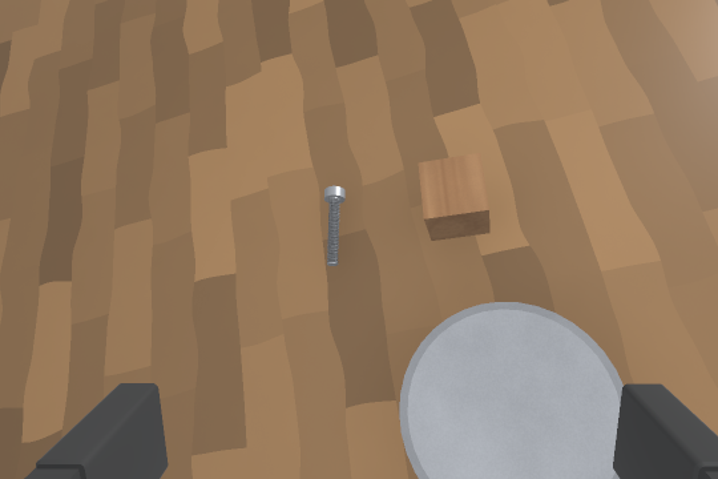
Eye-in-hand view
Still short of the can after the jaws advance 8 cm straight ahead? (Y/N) N
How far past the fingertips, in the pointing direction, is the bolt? 15.2 cm
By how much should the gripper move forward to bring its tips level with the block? 11.8 cm
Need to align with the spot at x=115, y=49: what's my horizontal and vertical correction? left: 20.1 cm, then up: 12.4 cm
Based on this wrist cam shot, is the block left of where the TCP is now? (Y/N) N
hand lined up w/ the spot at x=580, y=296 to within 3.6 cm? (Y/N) N
